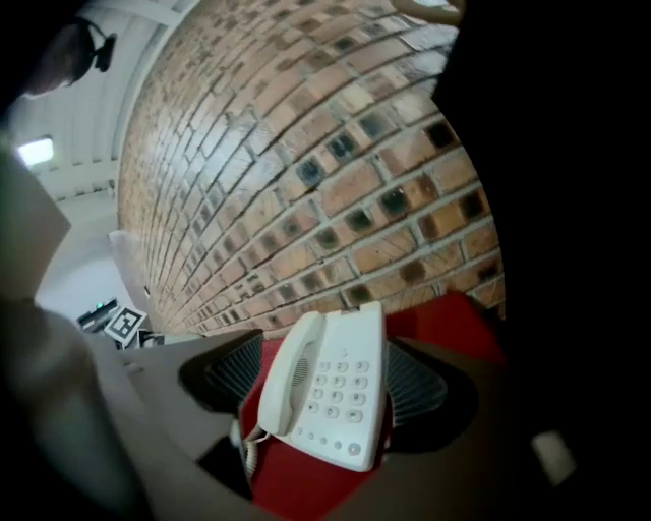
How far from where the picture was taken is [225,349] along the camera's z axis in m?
0.053

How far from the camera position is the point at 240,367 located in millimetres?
59

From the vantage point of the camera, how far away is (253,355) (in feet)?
0.236

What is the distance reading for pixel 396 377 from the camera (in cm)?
7.0

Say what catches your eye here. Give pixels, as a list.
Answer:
- telephone [332,392]
